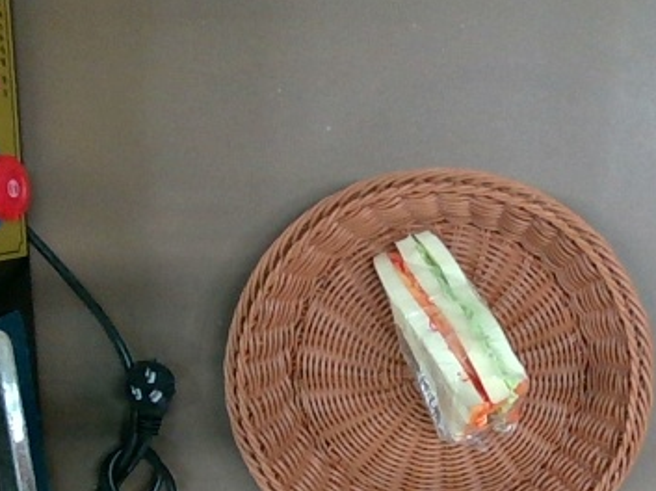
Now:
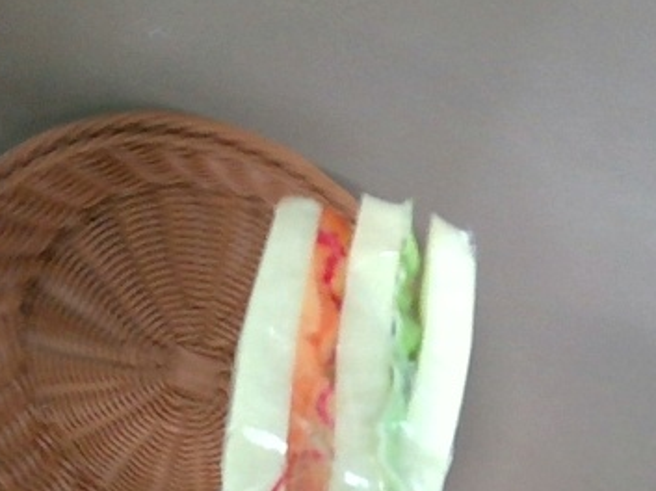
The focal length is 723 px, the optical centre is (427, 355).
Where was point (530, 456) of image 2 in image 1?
out of view
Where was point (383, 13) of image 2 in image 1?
[488, 48]
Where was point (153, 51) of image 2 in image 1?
[326, 144]
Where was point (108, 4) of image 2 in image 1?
[284, 123]
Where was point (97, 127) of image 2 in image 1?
[320, 209]
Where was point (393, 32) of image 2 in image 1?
[500, 59]
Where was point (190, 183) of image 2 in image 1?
[390, 229]
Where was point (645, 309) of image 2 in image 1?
out of view
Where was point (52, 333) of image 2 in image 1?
[319, 387]
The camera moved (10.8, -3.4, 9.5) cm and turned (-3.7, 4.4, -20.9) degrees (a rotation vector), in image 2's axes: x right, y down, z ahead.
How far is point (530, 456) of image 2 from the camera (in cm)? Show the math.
In image 1: out of view, so can't triangulate
Depth ~ 46.4 cm
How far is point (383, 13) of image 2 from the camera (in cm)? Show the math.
In image 1: (488, 48)
Lens distortion: small
Without the rotation = (488, 48) rotated by (3.7, -4.4, 20.9) degrees = (550, 29)
Shift in x = 550 - 383 = 167 px
Pixels from centre = 550 - 427 = 123 px
Depth = (focal length * move right - pixels from centre * move ahead) / shift = (723 * 10.8 - 123 * 9.5) / 167 = (7808.4 - 1168.5) / 167 = 6639.9 / 167 = 39.8 cm
